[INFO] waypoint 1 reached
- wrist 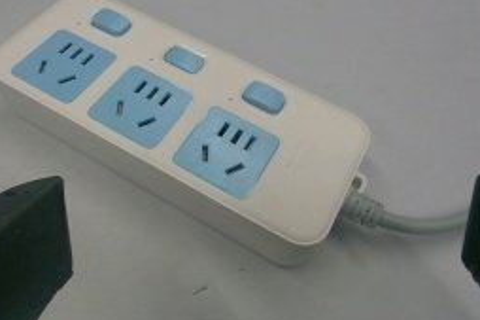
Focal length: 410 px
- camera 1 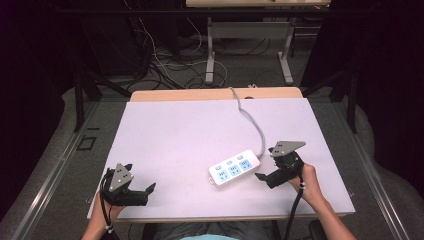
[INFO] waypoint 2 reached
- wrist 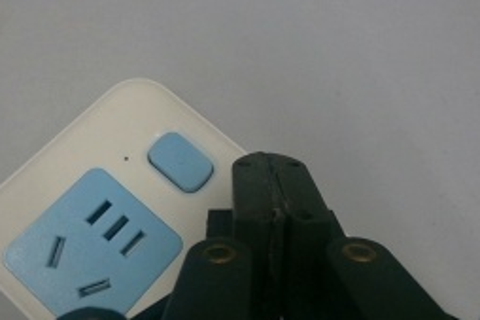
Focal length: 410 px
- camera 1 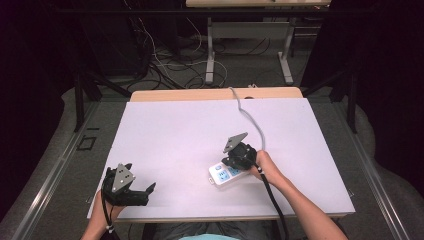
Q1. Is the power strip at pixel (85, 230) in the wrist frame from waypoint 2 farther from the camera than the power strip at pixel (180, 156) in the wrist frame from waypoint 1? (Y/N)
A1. N.

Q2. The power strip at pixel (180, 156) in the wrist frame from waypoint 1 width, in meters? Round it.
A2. Around 0.07 m.

